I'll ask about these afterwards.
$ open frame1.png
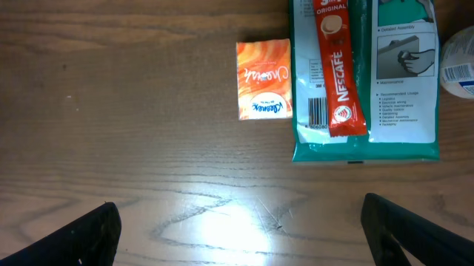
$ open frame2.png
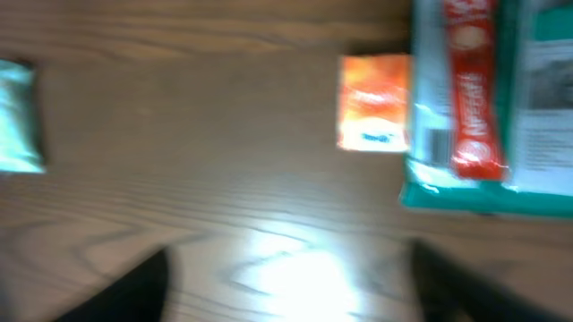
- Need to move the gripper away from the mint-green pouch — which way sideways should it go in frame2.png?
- Right.
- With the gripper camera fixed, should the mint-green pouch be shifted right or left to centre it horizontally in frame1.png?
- Left.
